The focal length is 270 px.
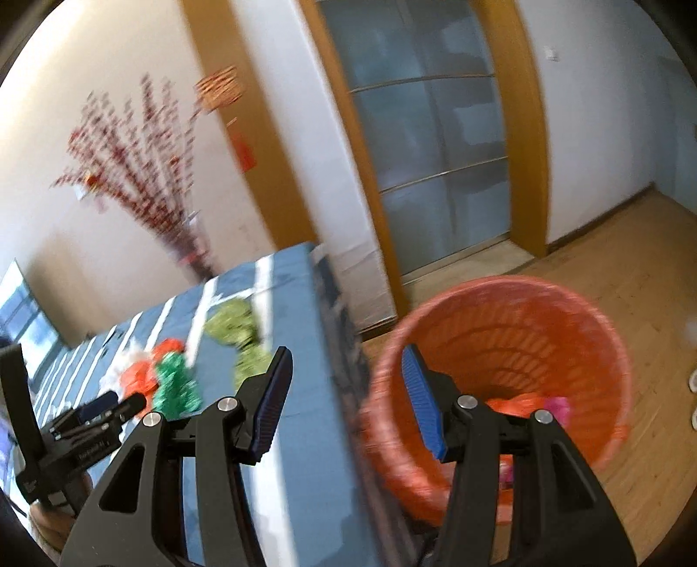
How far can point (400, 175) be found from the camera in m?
1.195

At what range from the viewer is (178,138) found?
641mm

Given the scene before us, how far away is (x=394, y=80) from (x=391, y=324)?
1140mm

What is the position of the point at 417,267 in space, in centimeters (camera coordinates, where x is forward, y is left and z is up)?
(150.6, -39.7, 9.5)

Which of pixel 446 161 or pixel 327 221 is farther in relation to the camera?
pixel 446 161

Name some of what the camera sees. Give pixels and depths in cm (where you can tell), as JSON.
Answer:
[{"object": "orange basket", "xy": [514, 349], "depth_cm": 33.6}, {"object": "glass sliding door", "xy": [436, 148]}, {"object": "bags", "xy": [174, 384], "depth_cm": 27.1}, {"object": "wooden floor", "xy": [645, 271]}]

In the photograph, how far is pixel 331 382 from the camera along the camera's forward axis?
0.836 ft

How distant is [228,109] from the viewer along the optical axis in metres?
0.638

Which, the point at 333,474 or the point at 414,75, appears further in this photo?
the point at 414,75

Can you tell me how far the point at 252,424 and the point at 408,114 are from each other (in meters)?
1.306

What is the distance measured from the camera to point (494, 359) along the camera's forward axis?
362 millimetres

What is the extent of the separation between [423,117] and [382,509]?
4.454 feet

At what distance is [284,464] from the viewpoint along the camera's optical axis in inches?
7.49

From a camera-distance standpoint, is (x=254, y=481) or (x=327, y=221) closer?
(x=254, y=481)

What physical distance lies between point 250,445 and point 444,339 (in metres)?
0.314

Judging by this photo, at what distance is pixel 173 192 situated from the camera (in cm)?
49.1

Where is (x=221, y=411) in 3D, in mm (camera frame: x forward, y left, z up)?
(68, 38, -38)

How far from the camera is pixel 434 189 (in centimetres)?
126.0
